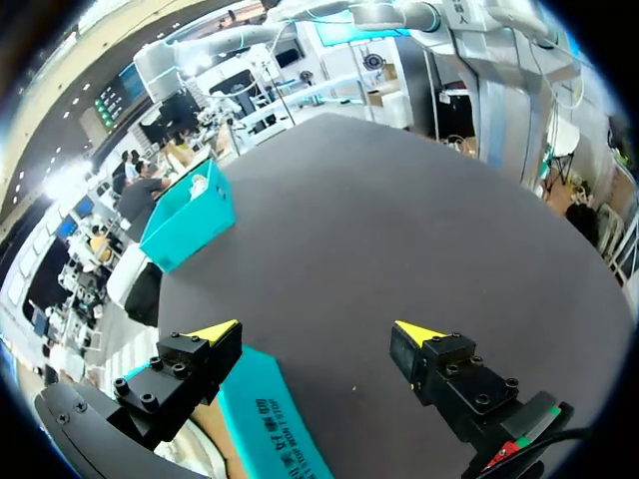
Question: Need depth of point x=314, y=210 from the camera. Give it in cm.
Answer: about 49 centimeters

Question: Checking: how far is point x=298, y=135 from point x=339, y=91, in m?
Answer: about 4.27 meters

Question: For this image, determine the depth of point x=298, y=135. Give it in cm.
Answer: about 91 centimeters

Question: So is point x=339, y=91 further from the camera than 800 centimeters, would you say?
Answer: no

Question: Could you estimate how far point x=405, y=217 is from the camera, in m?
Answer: about 0.38 meters

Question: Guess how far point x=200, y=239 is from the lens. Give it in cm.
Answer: about 56 centimeters

